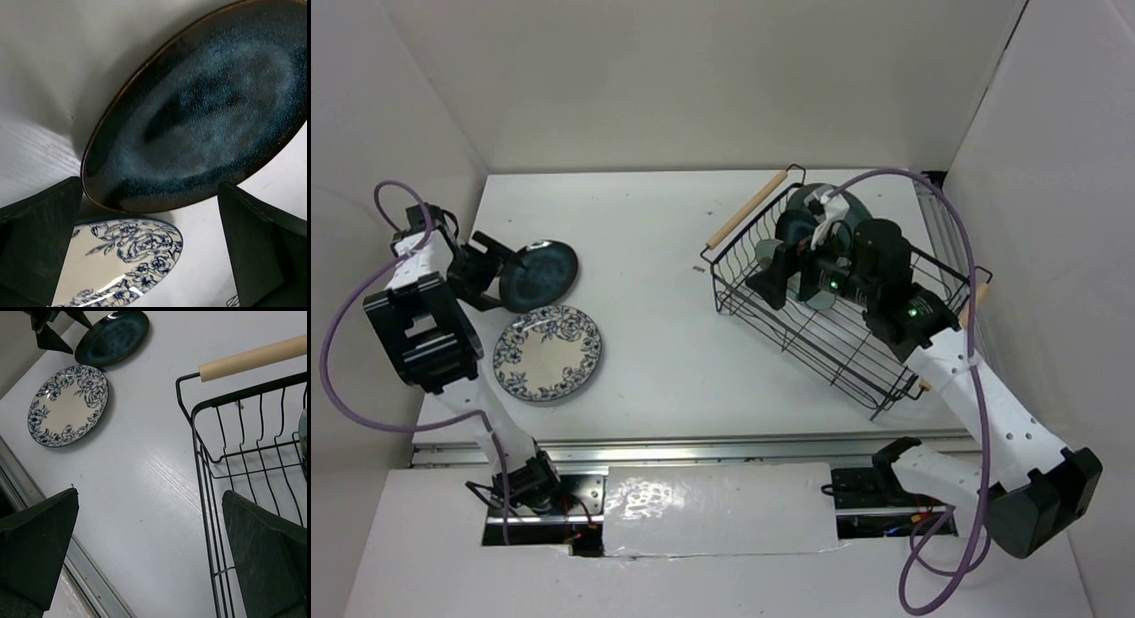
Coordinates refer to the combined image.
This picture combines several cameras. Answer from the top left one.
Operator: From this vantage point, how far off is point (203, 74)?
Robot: around 15.6 cm
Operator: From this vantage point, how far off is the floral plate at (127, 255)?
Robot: around 27.0 cm
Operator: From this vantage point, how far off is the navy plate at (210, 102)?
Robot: around 17.5 cm
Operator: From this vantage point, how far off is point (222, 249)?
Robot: around 41.0 cm
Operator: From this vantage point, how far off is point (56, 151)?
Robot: around 16.0 cm
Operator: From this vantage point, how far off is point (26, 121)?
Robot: around 13.9 cm
